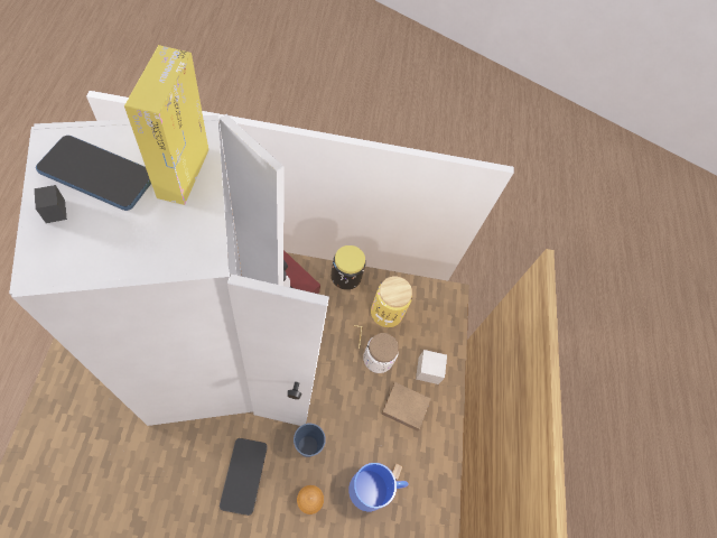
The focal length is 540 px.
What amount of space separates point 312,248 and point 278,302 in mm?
1139

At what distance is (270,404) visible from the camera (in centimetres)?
118.2

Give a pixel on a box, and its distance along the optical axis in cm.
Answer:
(169, 123), 60.0 cm

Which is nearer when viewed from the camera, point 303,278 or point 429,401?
point 429,401

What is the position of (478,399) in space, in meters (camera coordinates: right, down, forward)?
(0.372, 0.405, 1.691)

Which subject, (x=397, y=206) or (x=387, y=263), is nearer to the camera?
(x=397, y=206)

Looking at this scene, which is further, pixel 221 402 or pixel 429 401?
pixel 429 401

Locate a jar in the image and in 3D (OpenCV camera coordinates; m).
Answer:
(347, 267), at (-0.029, -0.005, 1.414)

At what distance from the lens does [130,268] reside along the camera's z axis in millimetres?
665

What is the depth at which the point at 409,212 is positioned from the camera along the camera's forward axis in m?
1.571

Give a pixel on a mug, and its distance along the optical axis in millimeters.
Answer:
(373,487), 1271 millimeters

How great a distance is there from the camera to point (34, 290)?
63.5 centimetres

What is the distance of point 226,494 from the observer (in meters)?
1.218

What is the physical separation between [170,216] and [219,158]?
114mm

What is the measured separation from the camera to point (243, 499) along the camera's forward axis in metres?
1.219

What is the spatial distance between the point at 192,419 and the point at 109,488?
22.6cm

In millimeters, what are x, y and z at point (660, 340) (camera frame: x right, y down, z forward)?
(1356, 320, 2484)

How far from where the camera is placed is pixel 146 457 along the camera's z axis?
1.239 meters

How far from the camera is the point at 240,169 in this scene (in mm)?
856

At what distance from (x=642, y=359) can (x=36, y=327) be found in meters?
2.576

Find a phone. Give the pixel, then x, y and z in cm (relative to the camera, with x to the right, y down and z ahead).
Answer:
(243, 476), at (-26.6, 48.0, 124.0)
